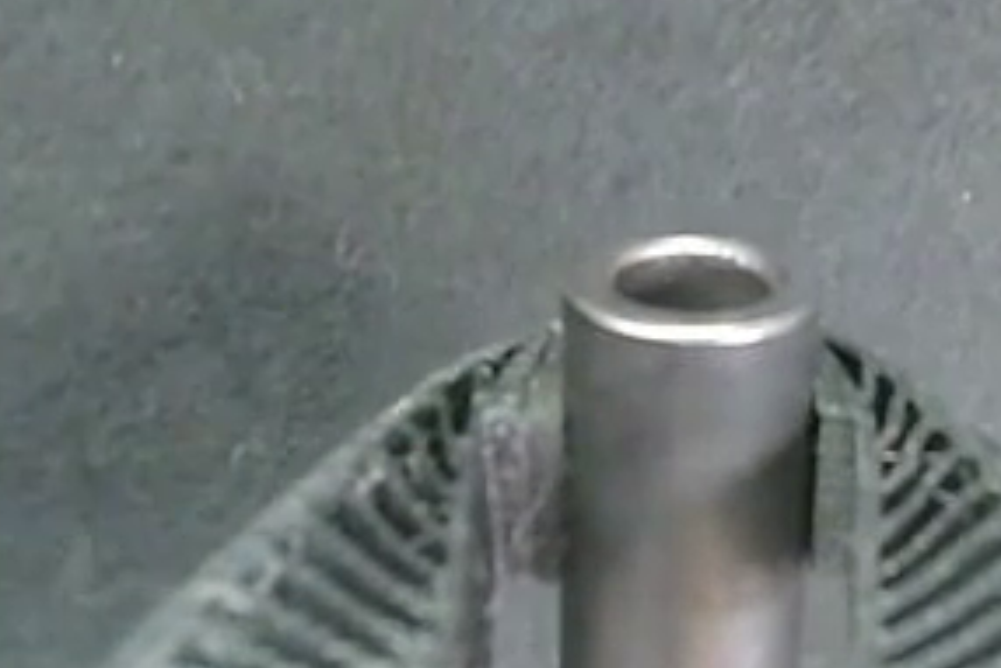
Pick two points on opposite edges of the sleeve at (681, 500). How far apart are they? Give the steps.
Physical span ≈ 1.9 cm
Endpoints: (561, 494), (809, 507)
Span in the image = sqrt((809 - 561)^2 + (507 - 494)^2) = 248 px
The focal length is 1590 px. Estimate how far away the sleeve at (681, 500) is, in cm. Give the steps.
Depth = focal length * physical span / span in the image = 1590 * 1.9 / 248 = 12.2 cm
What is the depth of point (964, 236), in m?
0.186
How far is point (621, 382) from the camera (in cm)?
11.6
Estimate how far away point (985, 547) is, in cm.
10.1
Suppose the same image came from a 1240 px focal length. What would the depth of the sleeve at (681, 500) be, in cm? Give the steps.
Depth = focal length * physical span / span in the image = 1240 * 1.9 / 248 = 9.5 cm
